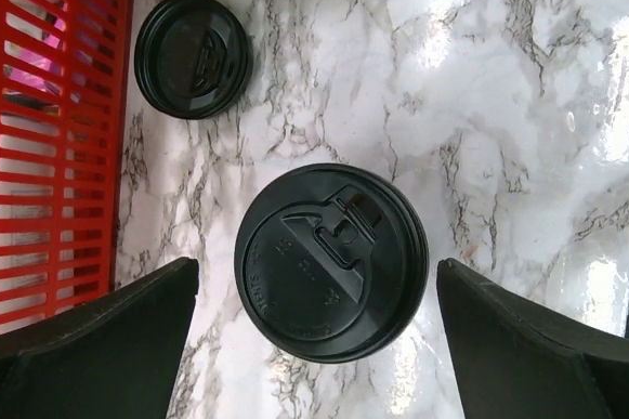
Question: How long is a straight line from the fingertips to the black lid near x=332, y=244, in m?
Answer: Approximately 0.032m.

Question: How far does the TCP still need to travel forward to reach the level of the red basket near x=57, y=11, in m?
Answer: About 0.222m, forward only.

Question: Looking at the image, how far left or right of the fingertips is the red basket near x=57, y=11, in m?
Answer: Roughly 0.190m to the left for the red basket near x=57, y=11.

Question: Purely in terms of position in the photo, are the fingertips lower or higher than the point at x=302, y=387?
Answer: In the photo, the fingertips appear higher than the point at x=302, y=387.

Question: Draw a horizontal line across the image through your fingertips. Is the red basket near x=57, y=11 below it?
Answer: No.

